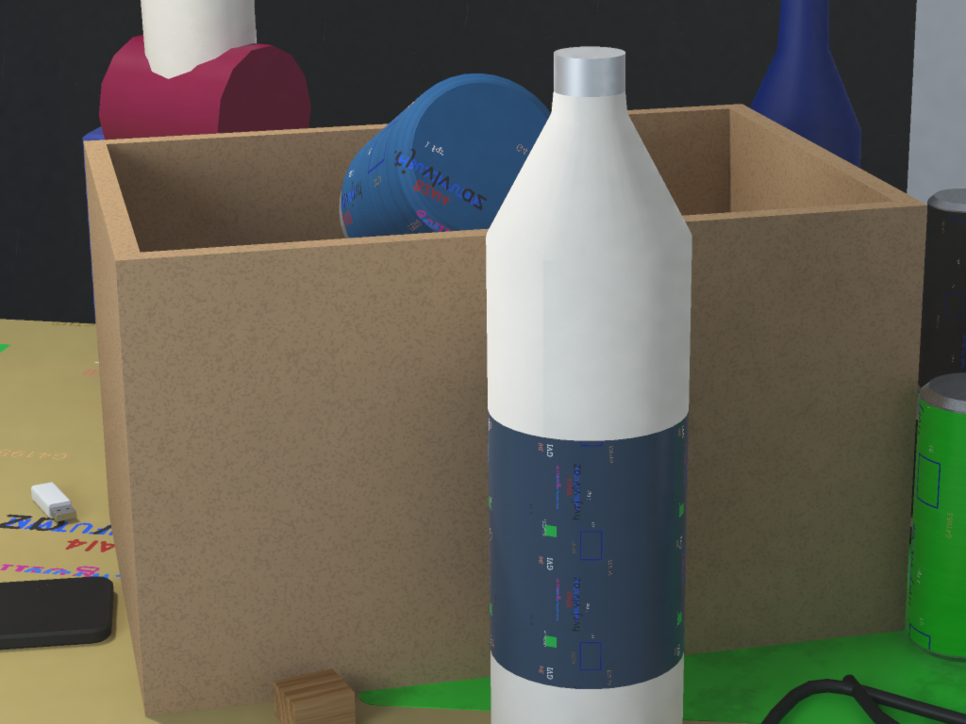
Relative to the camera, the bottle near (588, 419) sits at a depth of 90 cm.
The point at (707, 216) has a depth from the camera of 100 cm.
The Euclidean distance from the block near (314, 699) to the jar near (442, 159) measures 26 cm.
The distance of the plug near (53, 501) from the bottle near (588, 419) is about 45 cm.
